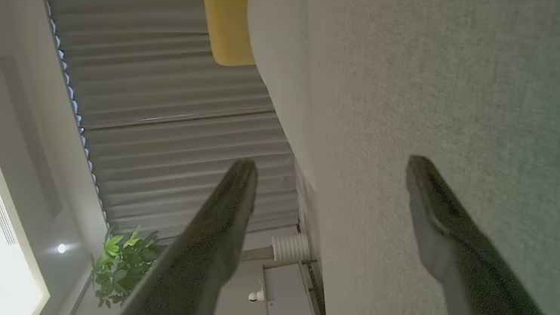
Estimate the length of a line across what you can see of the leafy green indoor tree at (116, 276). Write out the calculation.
Real size ≈ 68.4 cm
Endpoints: (102, 305), (137, 234)
Size in pixels = sqrt((137 - 102)^2 + (305 - 234)^2) = 79 px
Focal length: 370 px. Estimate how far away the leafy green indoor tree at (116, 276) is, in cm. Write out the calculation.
Depth = focal length * real size / size in pixels = 370 * 68.4 / 79 = 320.4 cm
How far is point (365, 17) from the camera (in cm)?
20.7
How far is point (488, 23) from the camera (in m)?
0.119
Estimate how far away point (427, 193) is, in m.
0.089
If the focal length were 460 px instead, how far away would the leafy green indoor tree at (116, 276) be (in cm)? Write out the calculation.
Depth = focal length * real size / size in pixels = 460 * 68.4 / 79 = 398.3 cm
